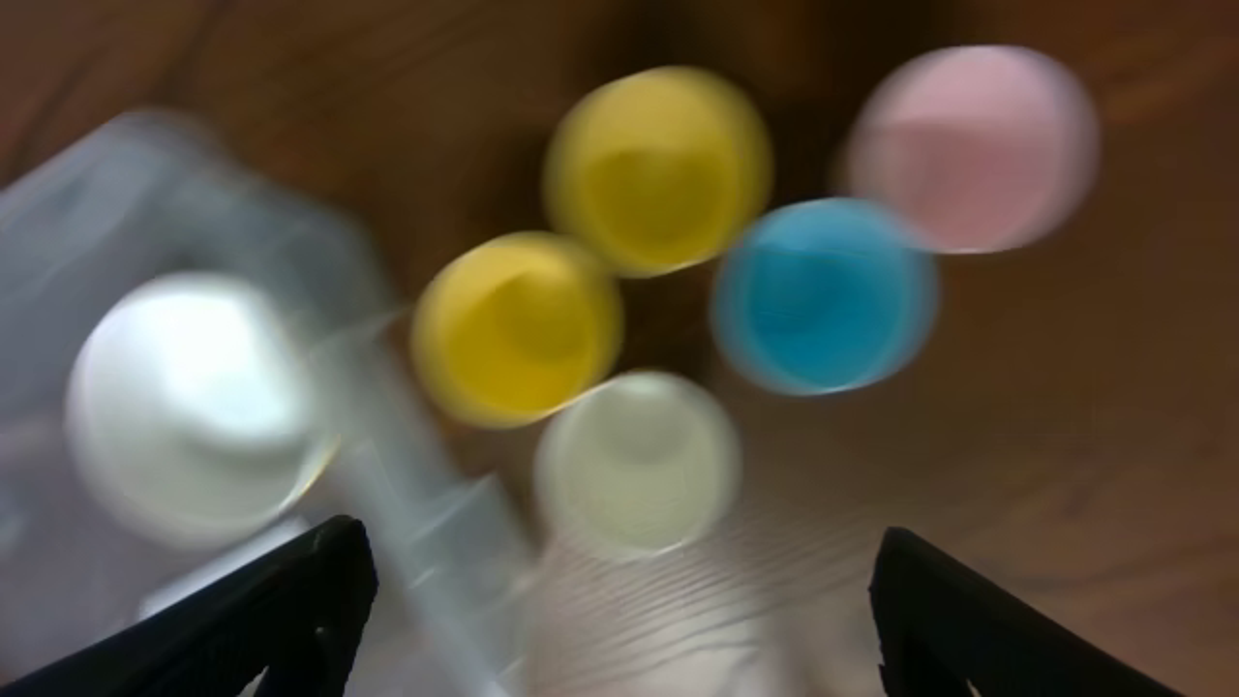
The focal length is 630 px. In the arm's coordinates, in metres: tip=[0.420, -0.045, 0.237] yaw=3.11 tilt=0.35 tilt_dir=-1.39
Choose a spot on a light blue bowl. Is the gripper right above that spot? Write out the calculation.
Light blue bowl: pixel (823, 308)
Going straight down, the gripper lands at: (646, 394)
Error right in the image ≈ 0.076 m
Error up in the image ≈ 0.036 m
Image right, in the arm's axes = (cos(yaw), sin(yaw)) = (cos(3.11), sin(3.11)) = (-1.000, 0.032)
Image up, in the arm's axes = (-sin(yaw), cos(yaw)) = (-0.032, -1.000)
Move = error right × image right + error up × image up = 0.076 × (-1.000, 0.032) + 0.036 × (-0.032, -1.000) = (-0.077, -0.034) m
New position = tip + move = (0.420, -0.045) + (-0.077, -0.034) = (0.343, -0.079) m
Distance to move = √((-0.077)² + (-0.034)²) = 0.084 m
Lined up (within 0.02 m)? 0.084 ≥ 0.02, so no
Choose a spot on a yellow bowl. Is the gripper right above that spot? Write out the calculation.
Yellow bowl: pixel (655, 186)
Going straight down, the gripper lands at: (646, 394)
Error right in the image ≈ 0.002 m
Error up in the image ≈ 0.088 m
Image right, in the arm's axes = (cos(yaw), sin(yaw)) = (cos(3.11), sin(3.11)) = (-1.000, 0.032)
Image up, in the arm's axes = (-sin(yaw), cos(yaw)) = (-0.032, -1.000)
Move = error right × image right + error up × image up = 0.002 × (-1.000, 0.032) + 0.088 × (-0.032, -1.000) = (-0.005, -0.088) m
New position = tip + move = (0.420, -0.045) + (-0.005, -0.088) = (0.415, -0.133) m
Distance to move = √((-0.005)² + (-0.088)²) = 0.088 m
Lined up (within 0.02 m)? 0.088 ≥ 0.02, so no
